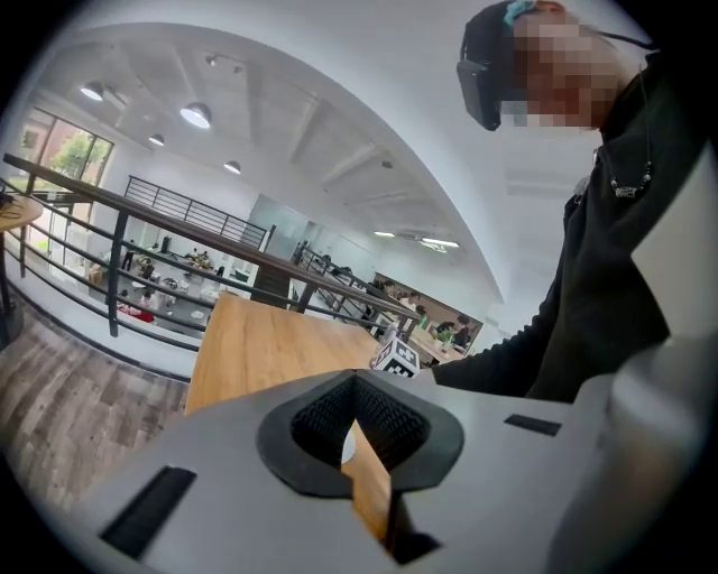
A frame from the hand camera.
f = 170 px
camera-to-spot at pixel 196,308 distance:
2.79 metres
farther item, the spot at pixel 503,191 vs the spot at pixel 336,298:
the spot at pixel 336,298
distance from camera to the spot at pixel 443,266:
4.63 metres
the spot at pixel 439,221 z distance from camera:
3.83 metres
viewer distance to the spot at pixel 313,198:
5.48 metres
dist the spot at pixel 196,308 to the spot at pixel 503,191:
5.76 metres
the spot at pixel 261,142 distance from lens:
3.59 metres
